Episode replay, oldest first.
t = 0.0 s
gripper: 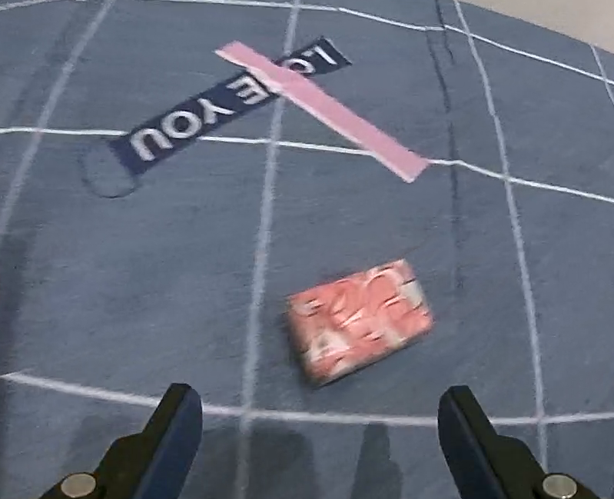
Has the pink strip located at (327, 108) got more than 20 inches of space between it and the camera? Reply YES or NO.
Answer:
NO
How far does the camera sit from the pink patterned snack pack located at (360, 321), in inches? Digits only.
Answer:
6
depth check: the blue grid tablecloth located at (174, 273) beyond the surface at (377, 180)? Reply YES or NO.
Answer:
NO
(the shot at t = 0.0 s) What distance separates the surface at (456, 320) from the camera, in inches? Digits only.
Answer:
8
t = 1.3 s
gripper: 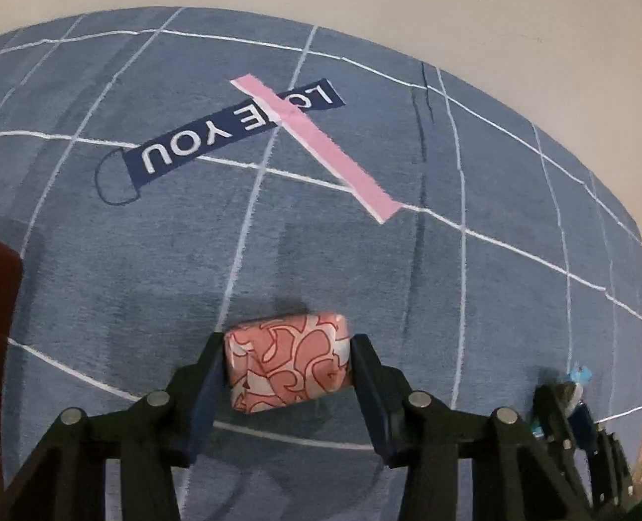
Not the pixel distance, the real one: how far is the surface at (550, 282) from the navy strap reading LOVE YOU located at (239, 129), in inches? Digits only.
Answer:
10
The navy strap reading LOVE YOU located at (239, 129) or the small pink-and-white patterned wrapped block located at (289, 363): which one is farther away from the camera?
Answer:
navy strap reading LOVE YOU
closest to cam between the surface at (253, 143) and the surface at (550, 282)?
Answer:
surface at (253, 143)
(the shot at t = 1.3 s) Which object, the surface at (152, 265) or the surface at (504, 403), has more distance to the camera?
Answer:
surface at (504, 403)
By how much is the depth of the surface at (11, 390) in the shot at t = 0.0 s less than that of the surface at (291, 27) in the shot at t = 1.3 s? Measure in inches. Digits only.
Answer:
2
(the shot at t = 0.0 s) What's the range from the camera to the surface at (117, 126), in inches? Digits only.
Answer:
9
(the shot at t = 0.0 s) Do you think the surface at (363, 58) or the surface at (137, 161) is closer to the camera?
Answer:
surface at (137, 161)
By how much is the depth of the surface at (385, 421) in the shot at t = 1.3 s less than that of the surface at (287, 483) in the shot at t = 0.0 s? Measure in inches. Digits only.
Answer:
3
